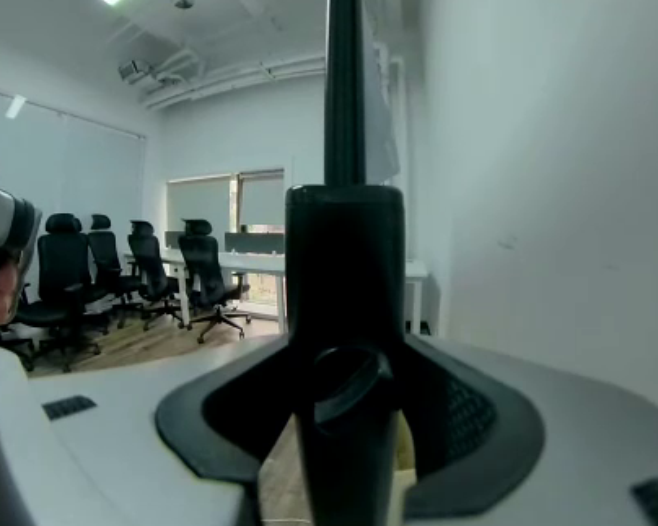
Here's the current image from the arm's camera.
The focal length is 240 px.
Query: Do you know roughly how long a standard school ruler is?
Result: About 30 centimetres
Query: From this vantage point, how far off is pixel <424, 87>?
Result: 1.91 metres from the camera.
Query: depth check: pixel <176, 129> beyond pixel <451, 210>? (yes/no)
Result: Yes
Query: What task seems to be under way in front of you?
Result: No clear task can be made out, as a dark stand-like object fills the middle of the view.
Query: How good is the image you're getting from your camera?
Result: It's rather soft and low in detail, with the black object in the middle looking very dark against the pale room.
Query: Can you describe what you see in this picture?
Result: A dark upright post with a wide, angled base stands in front of a pale surface, with black office chairs, white desks and windows with blinds in the room behind it.
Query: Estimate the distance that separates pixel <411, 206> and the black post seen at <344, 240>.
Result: Best guess: 2.36 metres.
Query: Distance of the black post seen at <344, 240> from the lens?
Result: About 0.08 metres.
